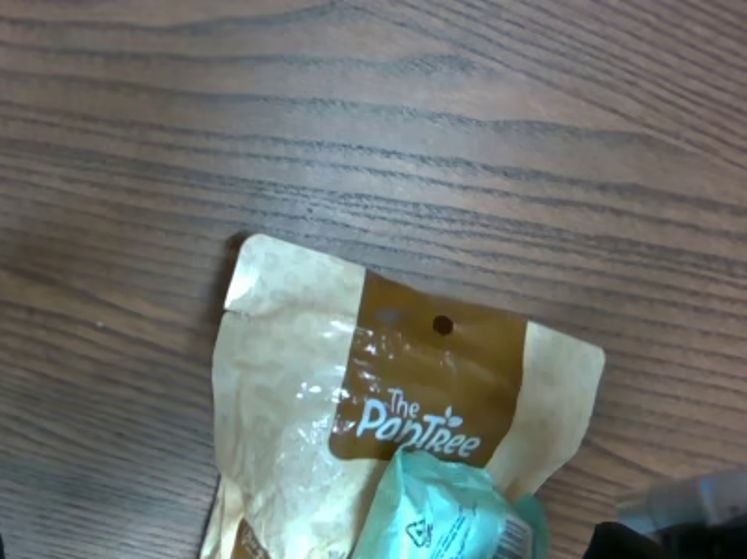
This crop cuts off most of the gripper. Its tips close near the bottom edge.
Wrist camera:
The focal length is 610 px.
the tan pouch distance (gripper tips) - 11.2 cm
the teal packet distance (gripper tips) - 12.5 cm
